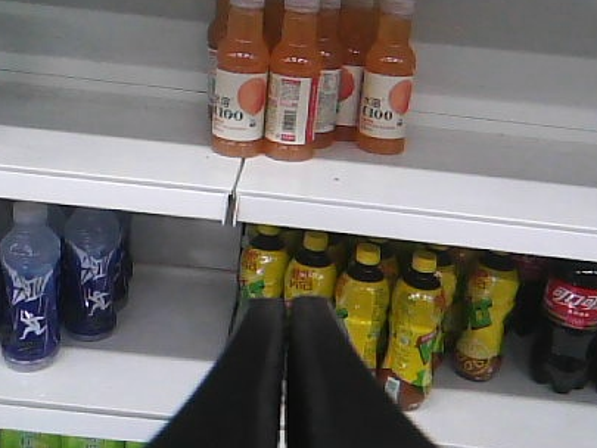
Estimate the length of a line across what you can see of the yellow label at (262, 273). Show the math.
Physical size ≈ 5.7 cm
Edges: (241, 271), (283, 275)
Apparent size = √((283 − 241)² + (275 − 271)²) = 42 px
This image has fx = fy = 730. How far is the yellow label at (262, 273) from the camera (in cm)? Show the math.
Distance from the camera = focal length × physical size / apparent size = 730 × 5.7 / 42 = 99.1 cm
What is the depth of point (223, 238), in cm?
119.8
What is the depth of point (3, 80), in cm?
110.6
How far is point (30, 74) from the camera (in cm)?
110.4
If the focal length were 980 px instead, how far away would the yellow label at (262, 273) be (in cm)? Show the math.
Distance from the camera = focal length × physical size / apparent size = 980 × 5.7 / 42 = 133.0 cm
